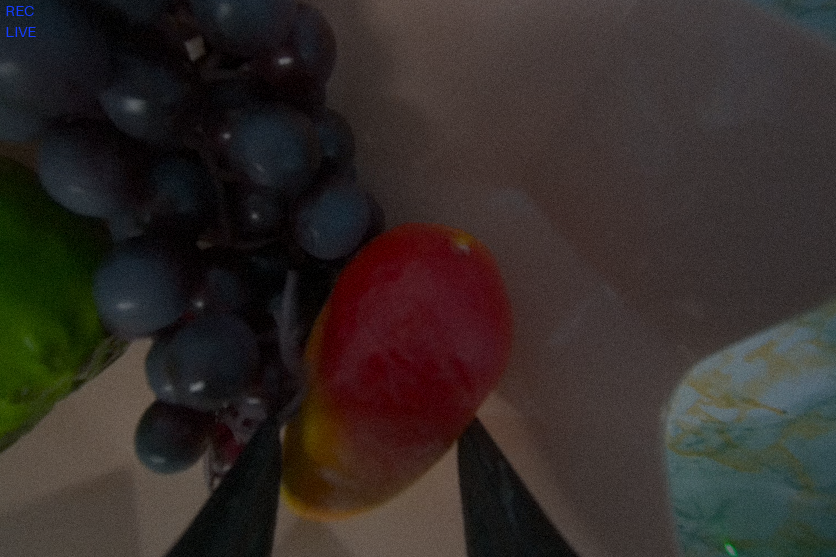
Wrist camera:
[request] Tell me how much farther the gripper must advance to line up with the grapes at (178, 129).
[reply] 10 mm
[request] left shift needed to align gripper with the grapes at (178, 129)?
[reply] yep
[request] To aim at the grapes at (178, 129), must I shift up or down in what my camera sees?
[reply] up
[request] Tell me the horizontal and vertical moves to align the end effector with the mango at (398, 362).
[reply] 7 mm right; 32 mm up
